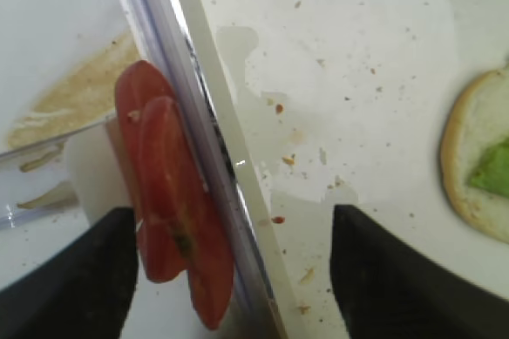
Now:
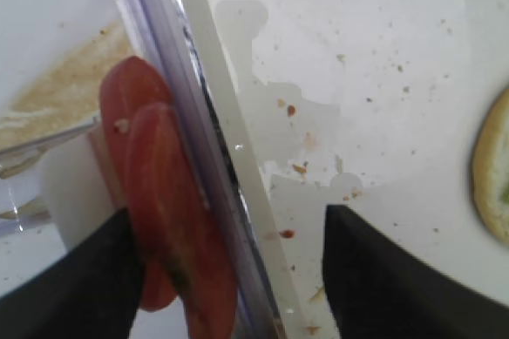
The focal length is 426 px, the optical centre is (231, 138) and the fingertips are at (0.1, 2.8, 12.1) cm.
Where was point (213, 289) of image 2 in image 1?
[213, 258]
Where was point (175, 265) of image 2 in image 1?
[180, 230]
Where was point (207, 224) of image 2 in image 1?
[207, 204]
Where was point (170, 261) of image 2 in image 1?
[176, 226]
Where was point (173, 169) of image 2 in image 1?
[177, 151]
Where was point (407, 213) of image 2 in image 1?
[384, 199]
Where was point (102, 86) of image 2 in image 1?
[116, 84]
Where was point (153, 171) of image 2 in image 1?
[162, 147]
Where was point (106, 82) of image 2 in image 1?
[120, 80]
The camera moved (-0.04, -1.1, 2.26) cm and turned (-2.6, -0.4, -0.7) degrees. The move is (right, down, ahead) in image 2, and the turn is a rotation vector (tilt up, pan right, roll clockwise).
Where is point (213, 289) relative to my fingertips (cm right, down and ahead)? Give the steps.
Match in image 1: (213, 258)
Lens distortion: small
Without the rotation = (213, 258) rotated by (2.6, 0.4, 0.7) degrees = (215, 237)
Parallax in y = 237 - 289 = -52 px
Pixels from centre = 237 - 138 = 99 px
Depth = (focal length * move down - pixels from centre * move ahead) / parallax = (426 * (-1.1) - 99 * 2.26) / (-52) = (-468.6 - 223.74) / (-52) = -692.34 / (-52) = 13.3 cm
Right of the camera = (x - centre x) * depth / focal length = (213 - 231) * 13.3 / 426 = -0.6 cm
Down from the camera = (y - centre y) * depth / focal length = (289 - 138) * 13.3 / 426 = 4.7 cm
Offset = (right, down, depth) - fingertips = (-0.6, 4.7, 13.3) - (0.1, 2.8, 12.1) = (-0.7, 1.9, 1.2) cm
Is that point where the fingertips would close? no
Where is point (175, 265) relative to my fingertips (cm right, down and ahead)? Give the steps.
Match in image 1: (180, 230)
Lens distortion: small
Without the rotation = (180, 230) rotated by (2.6, 0.4, 0.7) degrees = (182, 209)
Parallax in y = 209 - 265 = -56 px
Pixels from centre = 209 - 138 = 71 px
Depth = (focal length * move down - pixels from centre * move ahead) / parallax = (426 * (-1.1) - 71 * 2.26) / (-56) = (-468.6 - 160.46) / (-56) = -629.06 / (-56) = 11.2 cm
Right of the camera = (x - centre x) * depth / focal length = (175 - 231) * 11.2 / 426 = -1.5 cm
Down from the camera = (y - centre y) * depth / focal length = (265 - 138) * 11.2 / 426 = 3.3 cm
Offset = (right, down, depth) - fingertips = (-1.5, 3.3, 11.2) - (0.1, 2.8, 12.1) = (-1.6, 0.5, -0.9) cm
Is that point where the fingertips would close? yes
